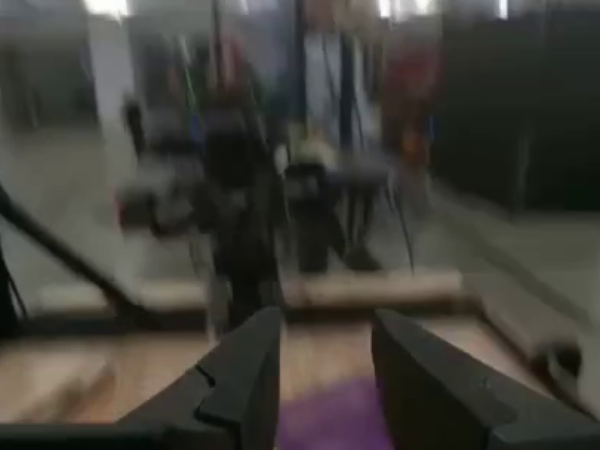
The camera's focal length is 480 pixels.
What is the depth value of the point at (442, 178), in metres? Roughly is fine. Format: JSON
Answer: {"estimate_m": 4.60}
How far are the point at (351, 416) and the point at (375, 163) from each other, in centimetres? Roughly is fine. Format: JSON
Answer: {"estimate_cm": 87}
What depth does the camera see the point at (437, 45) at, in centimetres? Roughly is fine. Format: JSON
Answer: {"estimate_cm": 423}
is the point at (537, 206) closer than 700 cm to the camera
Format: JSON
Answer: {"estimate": true}
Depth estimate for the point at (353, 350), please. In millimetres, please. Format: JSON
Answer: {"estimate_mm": 681}
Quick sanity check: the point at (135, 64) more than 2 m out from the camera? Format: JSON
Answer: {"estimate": true}
